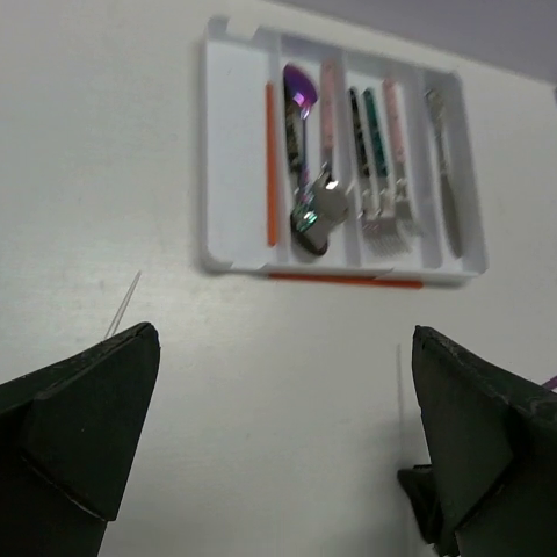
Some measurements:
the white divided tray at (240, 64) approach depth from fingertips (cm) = 42.0
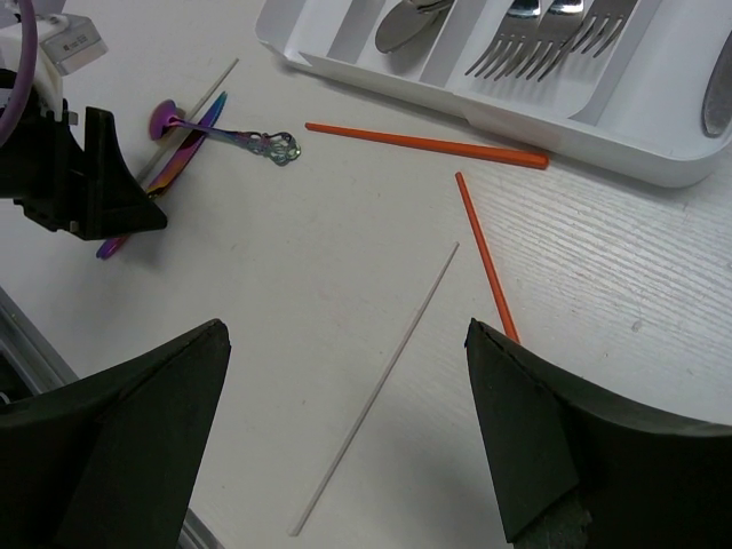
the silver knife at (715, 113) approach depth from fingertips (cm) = 13.1
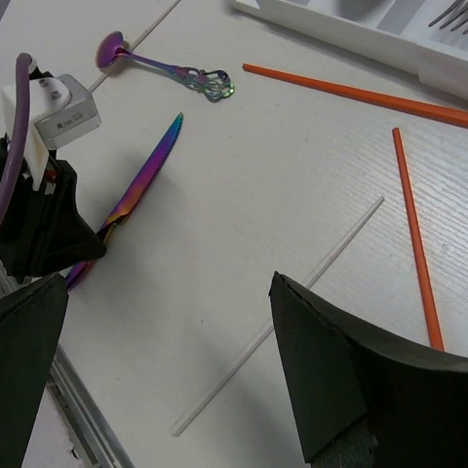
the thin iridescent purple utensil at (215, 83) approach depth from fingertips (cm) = 23.5
